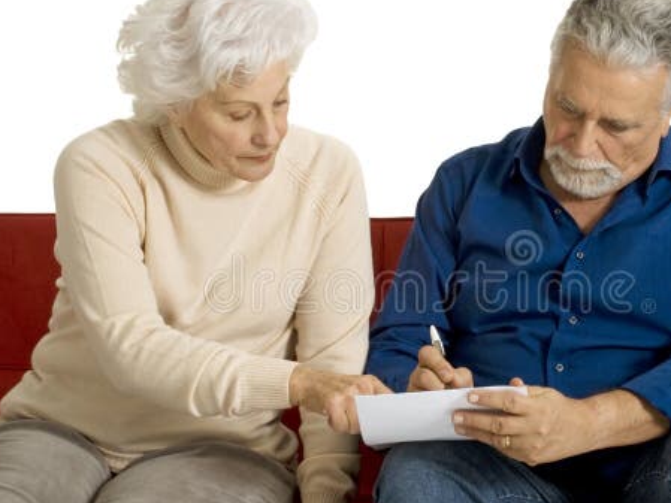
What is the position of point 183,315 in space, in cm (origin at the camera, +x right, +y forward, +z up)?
(-28, 272, -12)

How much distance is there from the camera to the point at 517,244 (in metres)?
2.76

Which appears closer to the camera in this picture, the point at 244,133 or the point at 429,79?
the point at 244,133

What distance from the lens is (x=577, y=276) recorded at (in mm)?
2699

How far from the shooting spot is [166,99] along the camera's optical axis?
2635mm

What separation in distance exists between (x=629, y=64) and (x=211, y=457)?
1010 mm

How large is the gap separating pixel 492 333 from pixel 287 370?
0.44m

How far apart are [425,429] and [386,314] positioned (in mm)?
512

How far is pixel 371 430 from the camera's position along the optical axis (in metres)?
2.35

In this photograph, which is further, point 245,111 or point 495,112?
point 495,112

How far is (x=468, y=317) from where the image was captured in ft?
9.16

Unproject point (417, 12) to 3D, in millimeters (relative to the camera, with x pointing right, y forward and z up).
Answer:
(206, 3721, 599)

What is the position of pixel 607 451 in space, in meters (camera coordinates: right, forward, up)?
(0.48, 2.61, -0.36)

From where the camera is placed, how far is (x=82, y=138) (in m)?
2.72

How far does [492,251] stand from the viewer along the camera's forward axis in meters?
2.79

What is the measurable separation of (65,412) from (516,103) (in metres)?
1.50

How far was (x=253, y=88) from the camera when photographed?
2585 millimetres

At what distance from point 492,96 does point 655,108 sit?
3.69 ft

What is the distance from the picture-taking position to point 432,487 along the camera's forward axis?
2418 millimetres

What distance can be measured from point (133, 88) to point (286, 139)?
0.30 metres
